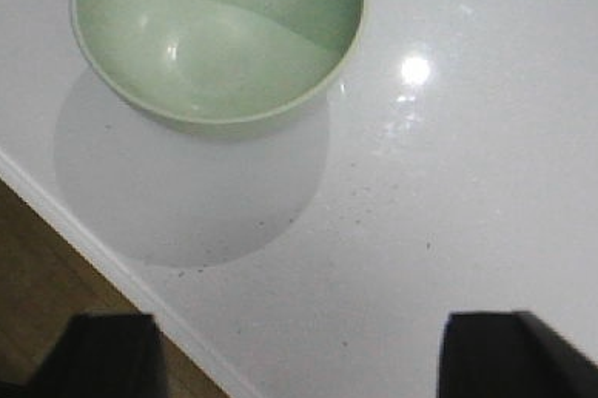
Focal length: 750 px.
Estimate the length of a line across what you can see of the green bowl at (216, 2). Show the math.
Physical size ≈ 12.5 cm
Edge pixels: (73, 3), (362, 3)
Size in the image = 362 - 73 = 289 px
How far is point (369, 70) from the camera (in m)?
0.39
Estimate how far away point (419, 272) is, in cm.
34.3
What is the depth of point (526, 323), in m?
0.10
